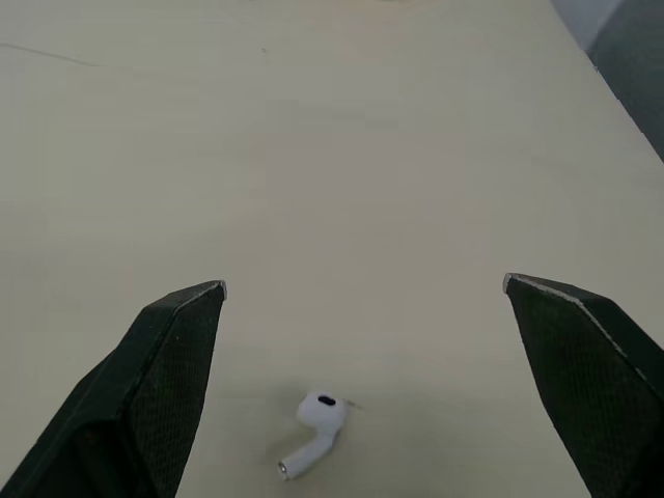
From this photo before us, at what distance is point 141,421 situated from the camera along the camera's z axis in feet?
0.198

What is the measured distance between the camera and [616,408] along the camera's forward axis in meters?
0.064

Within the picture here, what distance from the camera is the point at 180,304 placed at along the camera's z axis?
0.078 metres

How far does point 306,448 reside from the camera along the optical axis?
0.476ft

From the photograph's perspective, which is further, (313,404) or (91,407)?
(313,404)

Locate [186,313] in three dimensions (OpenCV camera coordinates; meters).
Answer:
(-0.028, 0.012, 0.078)

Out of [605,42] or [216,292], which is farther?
[605,42]

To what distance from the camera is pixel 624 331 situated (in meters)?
0.067

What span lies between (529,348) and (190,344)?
7.3 centimetres

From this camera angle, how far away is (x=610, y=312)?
0.071 meters

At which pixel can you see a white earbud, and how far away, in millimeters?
[324, 418], 152 millimeters

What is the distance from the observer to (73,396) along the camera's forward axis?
2.42 inches

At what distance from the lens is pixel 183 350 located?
75mm

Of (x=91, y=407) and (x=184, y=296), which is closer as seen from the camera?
(x=91, y=407)

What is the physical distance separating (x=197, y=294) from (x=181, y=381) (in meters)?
0.020

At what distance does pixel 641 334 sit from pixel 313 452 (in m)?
0.114

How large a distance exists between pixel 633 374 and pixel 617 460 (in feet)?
0.049

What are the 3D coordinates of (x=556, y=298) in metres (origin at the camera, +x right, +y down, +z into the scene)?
(0.045, 0.010, 0.080)
